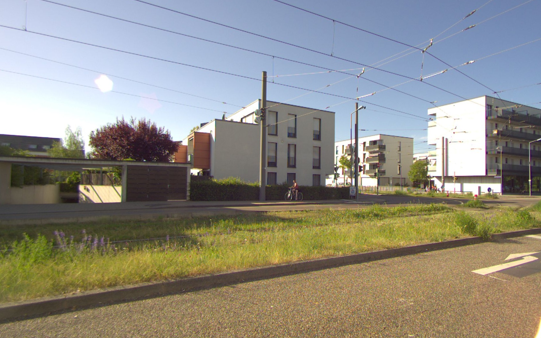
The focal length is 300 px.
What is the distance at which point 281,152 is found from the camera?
30.0 metres

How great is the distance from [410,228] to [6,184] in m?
23.0

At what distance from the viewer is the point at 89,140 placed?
30.3m

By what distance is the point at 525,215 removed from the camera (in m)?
9.92

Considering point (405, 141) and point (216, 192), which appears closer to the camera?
point (216, 192)

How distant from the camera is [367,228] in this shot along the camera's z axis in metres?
7.72

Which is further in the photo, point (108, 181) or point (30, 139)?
point (30, 139)

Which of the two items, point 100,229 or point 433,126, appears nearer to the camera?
point 100,229

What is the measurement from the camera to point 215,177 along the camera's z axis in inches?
903

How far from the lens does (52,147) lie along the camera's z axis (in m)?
49.8

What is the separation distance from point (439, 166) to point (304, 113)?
40.0 meters

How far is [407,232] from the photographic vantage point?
744cm

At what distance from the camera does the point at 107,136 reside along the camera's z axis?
2844 centimetres

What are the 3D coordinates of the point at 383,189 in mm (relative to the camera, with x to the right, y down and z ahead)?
(19108, 3283, 50742)

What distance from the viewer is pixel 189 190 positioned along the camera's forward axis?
21663 mm

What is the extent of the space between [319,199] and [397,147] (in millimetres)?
60264

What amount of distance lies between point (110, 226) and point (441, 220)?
386 inches

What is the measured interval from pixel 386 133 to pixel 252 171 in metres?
56.8

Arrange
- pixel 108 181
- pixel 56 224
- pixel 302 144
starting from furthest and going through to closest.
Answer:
pixel 302 144, pixel 108 181, pixel 56 224

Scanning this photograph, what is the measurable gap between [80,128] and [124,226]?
53973 mm

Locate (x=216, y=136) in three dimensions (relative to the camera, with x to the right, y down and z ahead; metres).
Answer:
(-4.72, -2.75, 26.57)

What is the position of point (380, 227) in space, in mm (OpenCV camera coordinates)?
(3116, 1594, 8458)

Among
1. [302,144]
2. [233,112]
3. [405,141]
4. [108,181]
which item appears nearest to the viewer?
[108,181]
